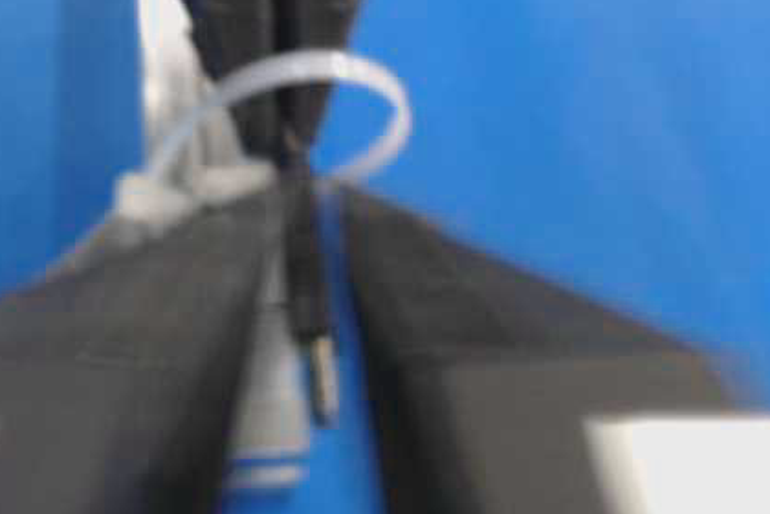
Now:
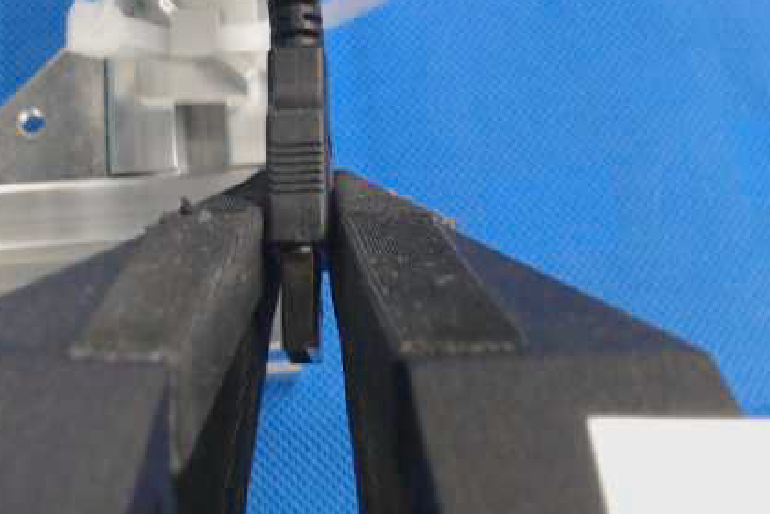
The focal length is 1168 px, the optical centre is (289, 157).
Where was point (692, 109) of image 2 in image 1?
[619, 276]
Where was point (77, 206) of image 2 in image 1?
hidden
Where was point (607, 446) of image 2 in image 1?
on the gripper
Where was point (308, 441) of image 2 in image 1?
out of view
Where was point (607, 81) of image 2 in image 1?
[549, 254]
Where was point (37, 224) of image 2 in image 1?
hidden
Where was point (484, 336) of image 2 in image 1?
on the gripper
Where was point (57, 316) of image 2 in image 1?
on the gripper
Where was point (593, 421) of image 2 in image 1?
on the gripper
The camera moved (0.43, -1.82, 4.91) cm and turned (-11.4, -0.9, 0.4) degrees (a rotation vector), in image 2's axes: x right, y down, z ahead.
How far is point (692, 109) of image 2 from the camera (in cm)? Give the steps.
Match in image 1: (619, 276)
Lens distortion: small
Without the rotation = (619, 276) rotated by (11.4, 0.9, -0.4) degrees = (639, 40)
Disparity in y = 40 - 109 = -69 px
Pixels from centre = 40 - 157 = -117 px
Depth = (focal length · move down - pixels from centre · move ahead) / disparity = (1168 · (-1.82) - (-117) · 4.91) / (-69) = (-2125.76 - (-574.47)) / (-69) = -1551.29 / (-69) = 22.5 cm
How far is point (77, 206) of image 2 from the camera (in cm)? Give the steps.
Match in image 1: hidden, so can't triangulate
Depth by eye ≈ 18.5 cm
